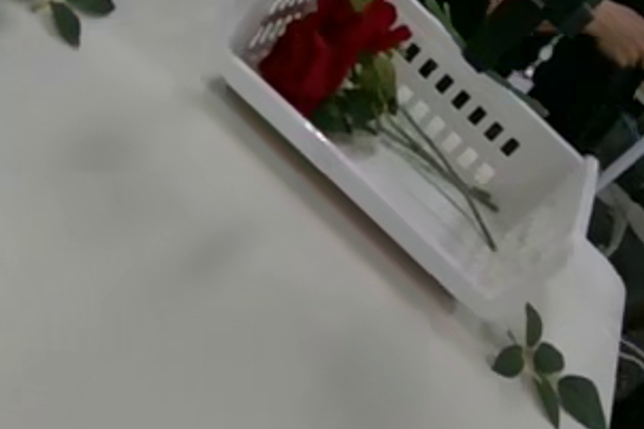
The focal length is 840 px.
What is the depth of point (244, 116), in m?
0.752
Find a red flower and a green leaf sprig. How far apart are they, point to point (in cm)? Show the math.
Red flower: pixel (312, 60), depth ≈ 75.8 cm
Green leaf sprig: pixel (542, 363), depth ≈ 78.3 cm
Gap across the image ≈ 35.2 cm
Depth gap = 78.3 − 75.8 = 2.5 cm
Total distance = √(gap across the image² + depth gap²) = √(35.2² + 2.5²) = 35.3 cm
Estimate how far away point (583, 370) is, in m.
0.838
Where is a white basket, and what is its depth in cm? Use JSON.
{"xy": [542, 193], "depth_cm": 91.3}
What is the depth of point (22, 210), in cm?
51.5
